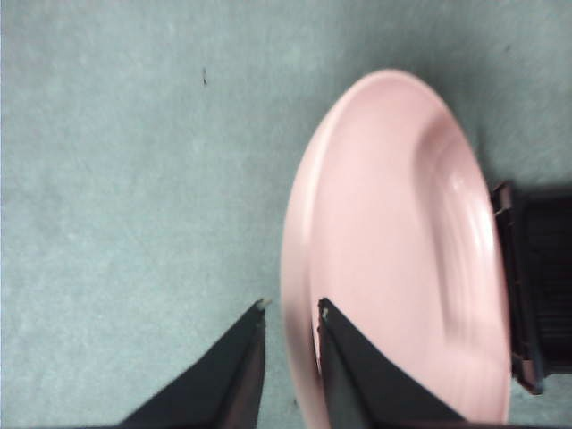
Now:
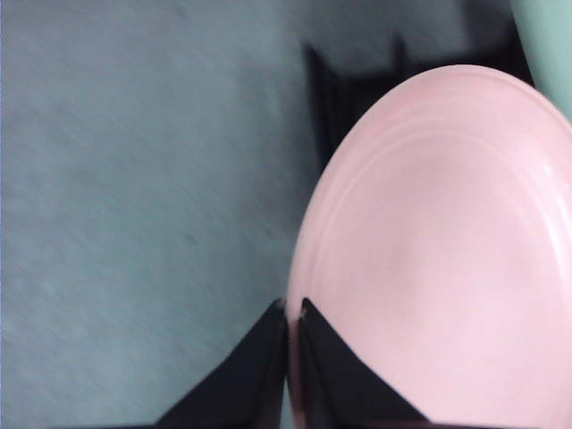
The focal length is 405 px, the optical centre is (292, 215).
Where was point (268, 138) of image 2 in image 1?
hidden
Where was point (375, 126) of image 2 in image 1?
moved
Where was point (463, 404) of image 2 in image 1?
out of view
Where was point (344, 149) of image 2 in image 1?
moved
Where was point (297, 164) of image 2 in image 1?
hidden
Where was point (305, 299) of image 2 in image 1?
on the gripper
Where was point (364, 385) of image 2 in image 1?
on the gripper
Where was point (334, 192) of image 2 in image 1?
moved
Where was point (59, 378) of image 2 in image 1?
out of view
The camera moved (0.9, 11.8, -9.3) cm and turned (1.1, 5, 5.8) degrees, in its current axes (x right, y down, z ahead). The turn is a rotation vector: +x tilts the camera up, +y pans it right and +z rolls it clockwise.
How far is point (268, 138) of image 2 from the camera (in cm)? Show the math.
In image 1: hidden, so can't triangulate
Depth ≈ 38.8 cm
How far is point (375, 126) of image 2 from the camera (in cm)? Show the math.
In image 1: it moved, so can't triangulate
Depth ≈ 16.1 cm
